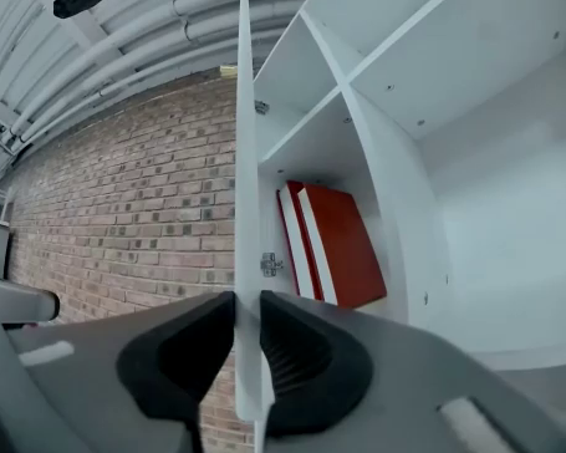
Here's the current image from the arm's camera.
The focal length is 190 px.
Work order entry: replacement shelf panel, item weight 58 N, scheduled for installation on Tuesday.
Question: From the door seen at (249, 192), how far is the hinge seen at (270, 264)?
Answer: about 307 mm

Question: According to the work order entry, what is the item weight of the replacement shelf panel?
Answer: The item weight of the replacement shelf panel is 58 N.

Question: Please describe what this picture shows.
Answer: A two-jawed gripper is positioned at the edge of an open white cabinet door, with two red, book-like objects leaning inside the cabinet and a brick wall to the left.

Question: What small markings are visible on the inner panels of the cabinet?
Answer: Small round dots or holes

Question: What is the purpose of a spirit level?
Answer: A spirit level is used to check whether a surface is perfectly horizontal or vertical.

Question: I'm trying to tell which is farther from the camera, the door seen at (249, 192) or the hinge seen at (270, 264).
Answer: the hinge

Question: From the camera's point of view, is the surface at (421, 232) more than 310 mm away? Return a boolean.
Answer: false

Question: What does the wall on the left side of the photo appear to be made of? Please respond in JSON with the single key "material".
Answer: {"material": "brick"}

